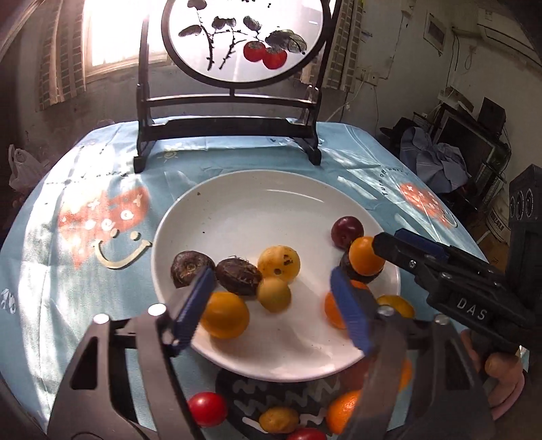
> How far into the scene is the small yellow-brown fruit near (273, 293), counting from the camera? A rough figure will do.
Seen from the camera, the small yellow-brown fruit near (273, 293) lies at a depth of 155 mm.
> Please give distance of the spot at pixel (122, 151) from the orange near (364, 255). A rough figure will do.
The Euclidean distance from the spot at pixel (122, 151) to the orange near (364, 255) measures 465 mm.
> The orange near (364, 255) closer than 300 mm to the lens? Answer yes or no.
Yes.
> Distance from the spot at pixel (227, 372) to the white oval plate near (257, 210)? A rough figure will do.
The white oval plate near (257, 210) and the spot at pixel (227, 372) sit about 191 mm from each other.
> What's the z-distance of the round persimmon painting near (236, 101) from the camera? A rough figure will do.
From the viewpoint of this photo, the round persimmon painting near (236, 101) is 347 mm away.
